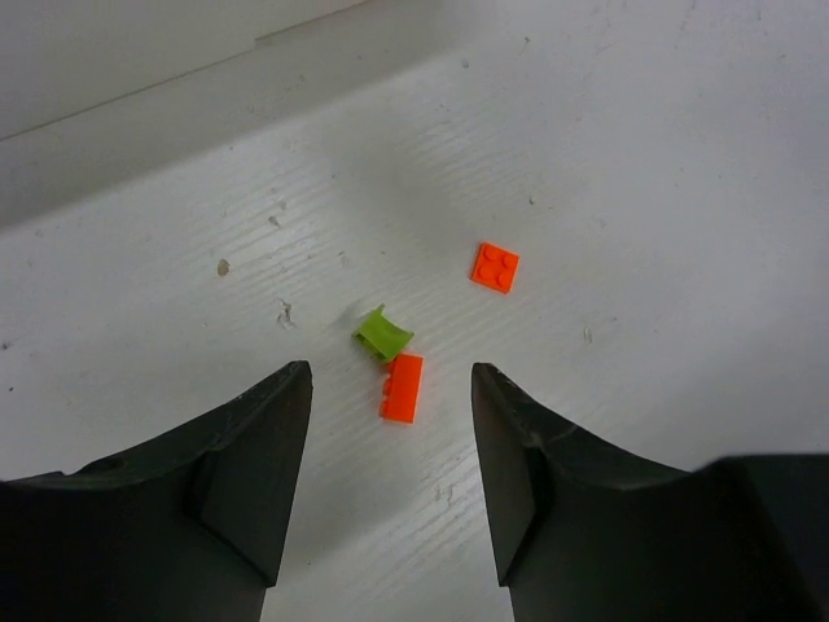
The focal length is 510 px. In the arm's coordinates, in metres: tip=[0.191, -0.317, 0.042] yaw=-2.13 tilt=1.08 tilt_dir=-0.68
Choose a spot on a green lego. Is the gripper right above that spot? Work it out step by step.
Green lego: at (384, 340)
Where the gripper would land: (379, 380)
Gap right in the image ~ 0.000 m
Gap up in the image ~ 0.013 m
Image right, in the arm's axes = (cos(yaw), sin(yaw)) = (cos(-2.13), sin(-2.13)) = (-0.531, -0.848)
Image up, in the arm's axes = (-sin(yaw), cos(yaw)) = (0.848, -0.531)
Move = gap right * image right + gap up * image up = 0.000 * (-0.531, -0.848) + 0.013 * (0.848, -0.531) = (0.011, -0.007) m
Goal = tip + move = (0.191, -0.317) + (0.011, -0.007) = (0.202, -0.324) m
Length of the move = sqrt(0.011**2 + (-0.007)**2) = 0.013 m
Lined up (within 0.02 m)? 0.013 < 0.02, so yes
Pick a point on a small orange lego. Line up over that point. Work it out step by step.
Small orange lego: at (496, 264)
Where the gripper would land: (379, 380)
Gap right in the image ~ 0.045 m
Gap up in the image ~ 0.045 m
Image right, in the arm's axes = (cos(yaw), sin(yaw)) = (cos(-2.13), sin(-2.13)) = (-0.531, -0.848)
Image up, in the arm's axes = (-sin(yaw), cos(yaw)) = (0.848, -0.531)
Move = gap right * image right + gap up * image up = 0.045 * (-0.531, -0.848) + 0.045 * (0.848, -0.531) = (0.014, -0.062) m
Goal = tip + move = (0.191, -0.317) + (0.014, -0.062) = (0.205, -0.379) m
Length of the move = sqrt(0.014**2 + (-0.062)**2) = 0.064 m
Lined up already (within 0.02 m)? 0.064 >= 0.02, so no
